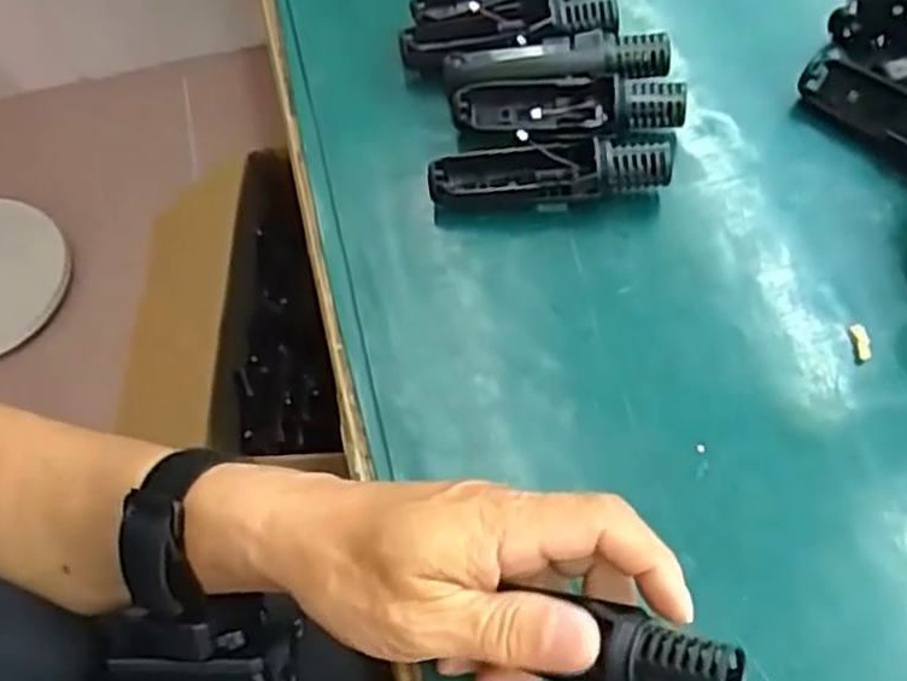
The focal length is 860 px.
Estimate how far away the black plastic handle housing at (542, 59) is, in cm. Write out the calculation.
Opposite edges: (443, 69), (671, 50)
Physical span ≈ 12.6 cm
Span in pixels = sqrt((671 - 443)^2 + (69 - 50)^2) = 229 px
Distance from the camera = focal length * physical span / span in pixels = 860 * 12.6 / 229 = 47.3 cm
